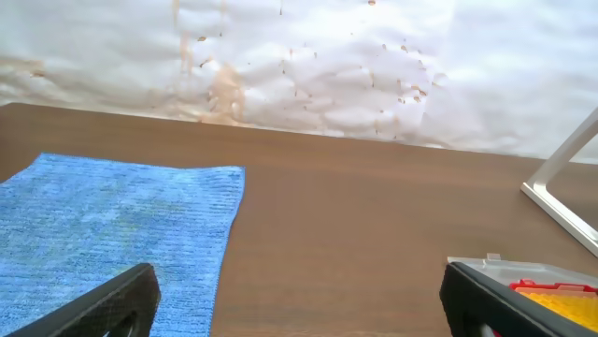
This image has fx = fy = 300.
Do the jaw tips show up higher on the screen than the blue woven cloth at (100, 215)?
no
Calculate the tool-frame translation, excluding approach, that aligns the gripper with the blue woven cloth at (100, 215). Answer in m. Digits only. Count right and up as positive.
-0.237, -0.130
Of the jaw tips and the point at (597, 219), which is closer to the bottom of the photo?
the jaw tips
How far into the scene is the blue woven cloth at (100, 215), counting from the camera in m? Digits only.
0.350
